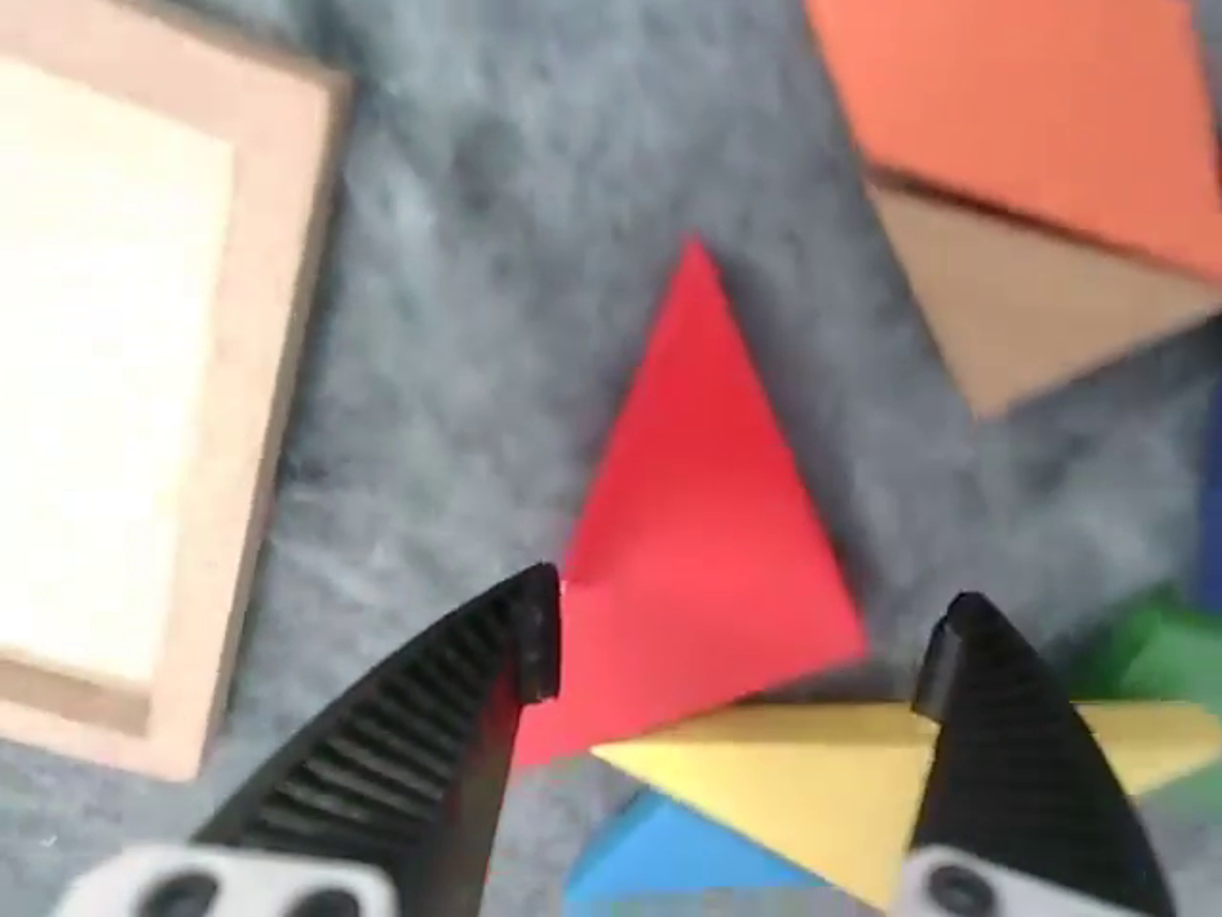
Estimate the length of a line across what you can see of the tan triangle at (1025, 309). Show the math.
True size ≈ 2.3 cm
Edge pixels: (994, 413), (1049, 234)
Apparent size = sqrt((1049 - 994)^2 + (413 - 234)^2) = 187 px
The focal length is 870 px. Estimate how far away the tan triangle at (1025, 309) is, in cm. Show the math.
Distance from the camera = focal length * true size / apparent size = 870 * 2.3 / 187 = 10.7 cm
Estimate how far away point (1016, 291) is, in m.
0.10
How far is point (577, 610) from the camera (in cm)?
13.3
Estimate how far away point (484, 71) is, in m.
0.10
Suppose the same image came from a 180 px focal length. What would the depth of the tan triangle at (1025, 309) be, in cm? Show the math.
Distance from the camera = focal length * true size / apparent size = 180 * 2.3 / 187 = 2.2 cm
